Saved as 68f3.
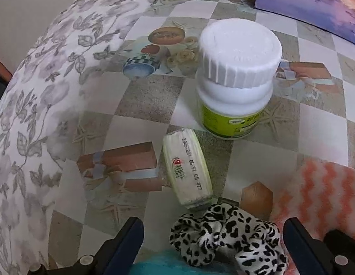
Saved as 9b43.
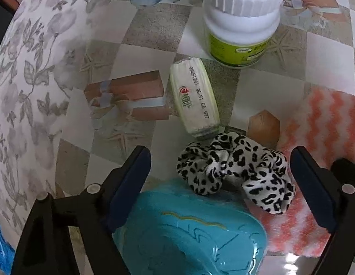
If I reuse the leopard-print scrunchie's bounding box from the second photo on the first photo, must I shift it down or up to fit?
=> Down
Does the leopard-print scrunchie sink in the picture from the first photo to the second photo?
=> No
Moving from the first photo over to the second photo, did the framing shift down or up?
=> Down
